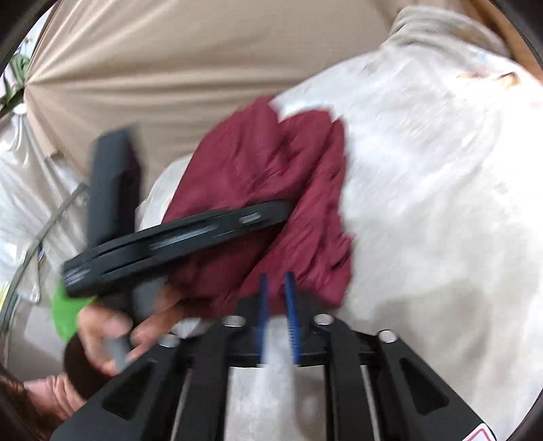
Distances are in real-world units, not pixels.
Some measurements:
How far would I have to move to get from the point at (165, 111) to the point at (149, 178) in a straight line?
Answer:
I get 34.1 centimetres.
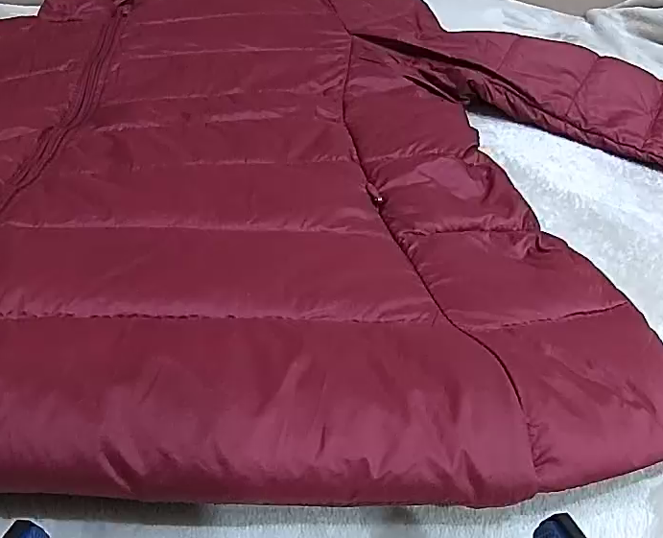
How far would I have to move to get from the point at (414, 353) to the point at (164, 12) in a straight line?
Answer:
I get 42.7 centimetres.
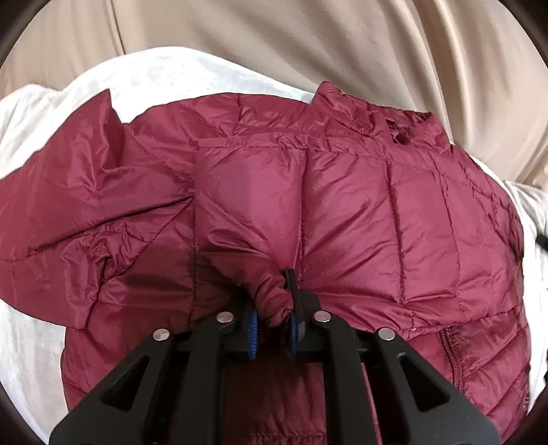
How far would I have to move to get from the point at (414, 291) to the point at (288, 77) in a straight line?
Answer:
I get 25.4 centimetres.
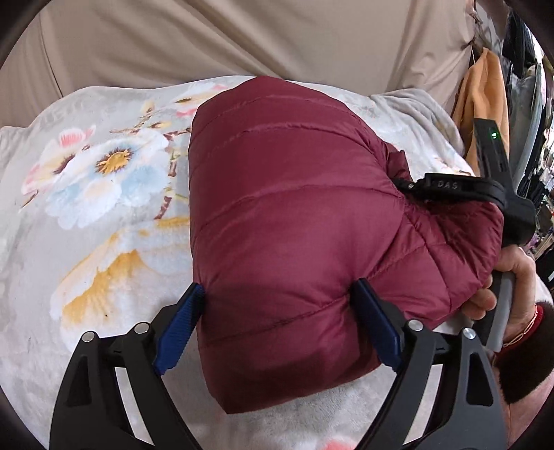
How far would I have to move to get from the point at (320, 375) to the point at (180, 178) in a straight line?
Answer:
I get 22.3 centimetres.
